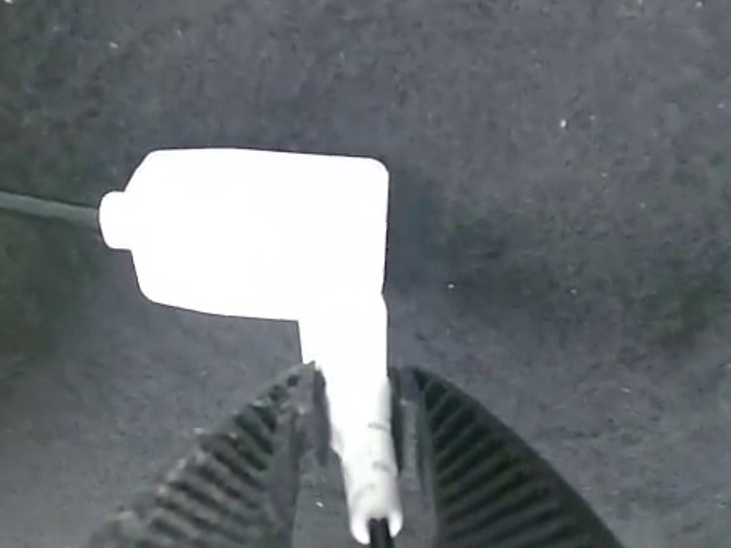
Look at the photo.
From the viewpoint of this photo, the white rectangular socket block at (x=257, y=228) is fourteen centimetres away.
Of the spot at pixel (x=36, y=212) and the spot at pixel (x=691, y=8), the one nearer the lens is the spot at pixel (x=691, y=8).
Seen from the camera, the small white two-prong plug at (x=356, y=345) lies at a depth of twelve centimetres.
